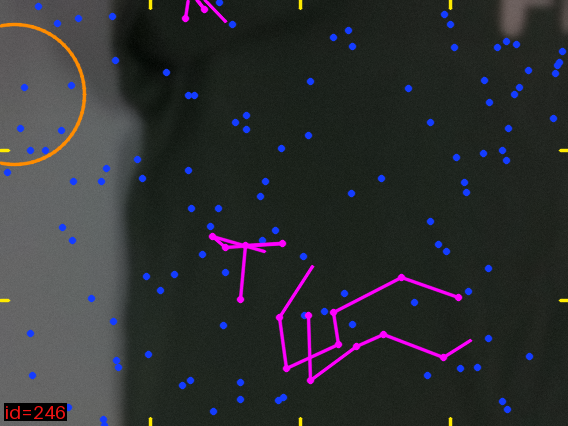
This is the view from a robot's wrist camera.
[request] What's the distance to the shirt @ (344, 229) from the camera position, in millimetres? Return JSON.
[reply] {"result_mm": 284}
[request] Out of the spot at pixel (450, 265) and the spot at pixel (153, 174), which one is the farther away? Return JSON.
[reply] {"result": "spot at pixel (450, 265)"}
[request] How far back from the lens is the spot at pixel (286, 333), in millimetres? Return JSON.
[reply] {"result_mm": 294}
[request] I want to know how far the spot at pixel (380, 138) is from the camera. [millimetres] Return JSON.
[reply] {"result_mm": 273}
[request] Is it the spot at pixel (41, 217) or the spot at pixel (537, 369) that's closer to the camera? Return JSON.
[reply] {"result": "spot at pixel (41, 217)"}
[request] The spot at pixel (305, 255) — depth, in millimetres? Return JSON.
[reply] {"result_mm": 283}
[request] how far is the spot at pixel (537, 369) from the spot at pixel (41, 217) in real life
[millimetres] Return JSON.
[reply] {"result_mm": 309}
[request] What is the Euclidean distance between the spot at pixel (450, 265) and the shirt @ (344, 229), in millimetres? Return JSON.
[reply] {"result_mm": 71}
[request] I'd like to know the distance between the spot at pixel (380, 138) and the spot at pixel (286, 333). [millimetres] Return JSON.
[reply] {"result_mm": 116}
